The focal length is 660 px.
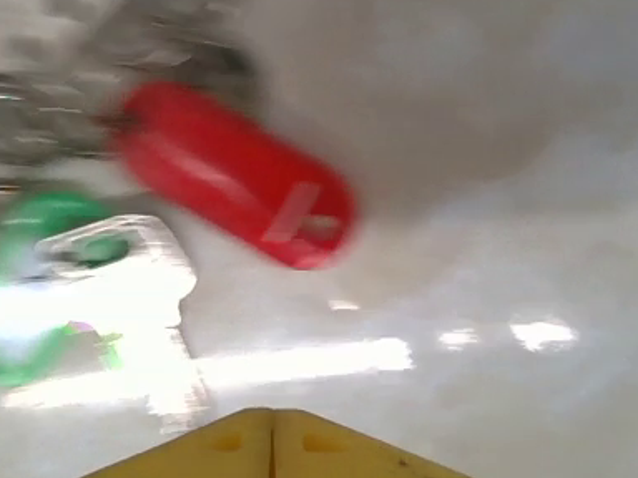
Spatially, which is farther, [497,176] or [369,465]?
[497,176]

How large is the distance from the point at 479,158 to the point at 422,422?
0.184 feet

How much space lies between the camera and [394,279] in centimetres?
12.8

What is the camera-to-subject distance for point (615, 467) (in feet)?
0.463

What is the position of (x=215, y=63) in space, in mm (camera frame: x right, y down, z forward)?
(-18, -31, 114)

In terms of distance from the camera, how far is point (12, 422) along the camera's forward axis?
142 mm

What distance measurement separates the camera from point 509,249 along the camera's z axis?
0.125m

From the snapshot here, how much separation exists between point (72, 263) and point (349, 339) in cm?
5.7

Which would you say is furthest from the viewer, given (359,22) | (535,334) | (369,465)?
(535,334)

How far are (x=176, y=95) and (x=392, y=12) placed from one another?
40 mm

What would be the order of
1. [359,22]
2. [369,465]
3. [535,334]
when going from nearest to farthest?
[369,465] < [359,22] < [535,334]

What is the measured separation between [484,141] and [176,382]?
0.078 m

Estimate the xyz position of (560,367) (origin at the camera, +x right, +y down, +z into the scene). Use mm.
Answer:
(47, 25, 133)

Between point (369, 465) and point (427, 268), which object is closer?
point (369, 465)

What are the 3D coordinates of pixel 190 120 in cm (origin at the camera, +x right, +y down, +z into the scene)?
(-2.3, -2.1, 11.3)

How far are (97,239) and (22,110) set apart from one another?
28 millimetres

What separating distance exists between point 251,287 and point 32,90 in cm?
5.6

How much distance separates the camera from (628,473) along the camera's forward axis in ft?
0.465

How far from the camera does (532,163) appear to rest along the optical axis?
0.390ft

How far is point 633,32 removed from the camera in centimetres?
11.1

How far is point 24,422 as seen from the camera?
142 mm

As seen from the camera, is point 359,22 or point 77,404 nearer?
point 359,22

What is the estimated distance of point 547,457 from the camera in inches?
5.55
